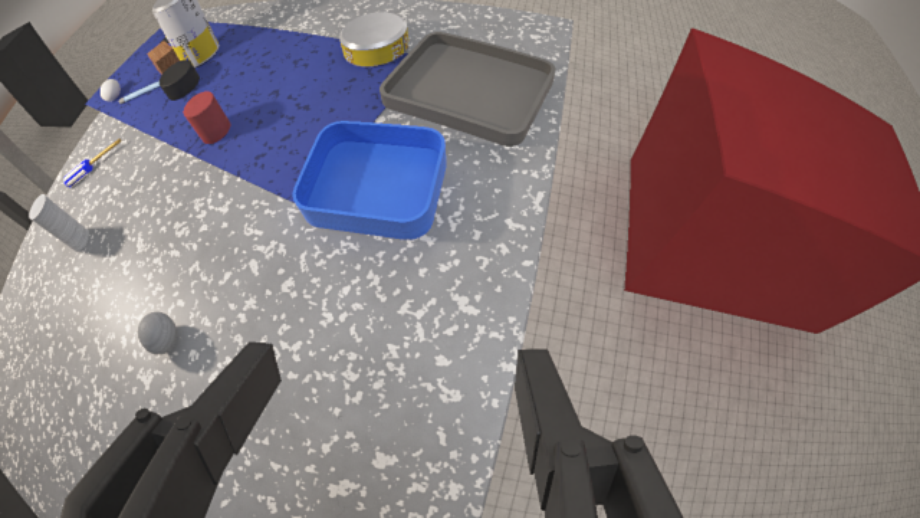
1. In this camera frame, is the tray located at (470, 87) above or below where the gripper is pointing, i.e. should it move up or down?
up
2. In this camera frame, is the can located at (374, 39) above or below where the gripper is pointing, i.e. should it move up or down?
up
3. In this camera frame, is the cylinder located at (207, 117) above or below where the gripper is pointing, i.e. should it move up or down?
up
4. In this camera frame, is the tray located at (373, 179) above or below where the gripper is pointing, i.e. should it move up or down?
up
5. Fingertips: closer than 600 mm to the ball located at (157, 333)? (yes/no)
yes
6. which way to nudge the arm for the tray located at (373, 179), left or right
left
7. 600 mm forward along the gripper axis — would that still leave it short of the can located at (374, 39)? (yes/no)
no
